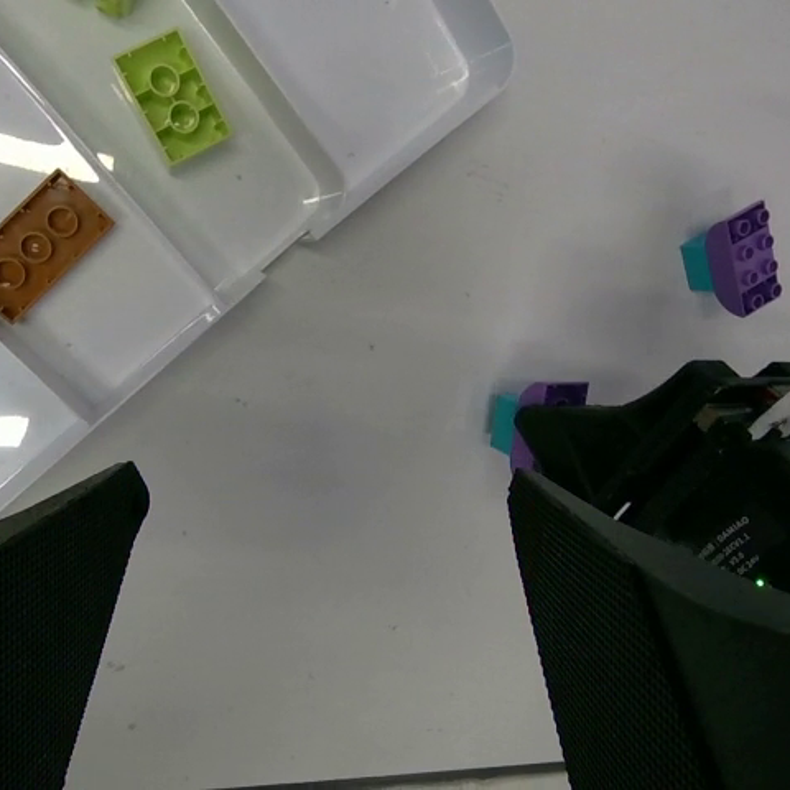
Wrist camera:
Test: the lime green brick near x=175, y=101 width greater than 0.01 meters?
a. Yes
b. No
a.
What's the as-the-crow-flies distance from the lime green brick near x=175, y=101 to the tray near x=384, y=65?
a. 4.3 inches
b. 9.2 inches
a.
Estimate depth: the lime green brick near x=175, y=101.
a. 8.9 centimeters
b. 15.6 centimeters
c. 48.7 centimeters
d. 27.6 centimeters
d.
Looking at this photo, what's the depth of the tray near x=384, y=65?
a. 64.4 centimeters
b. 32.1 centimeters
b.
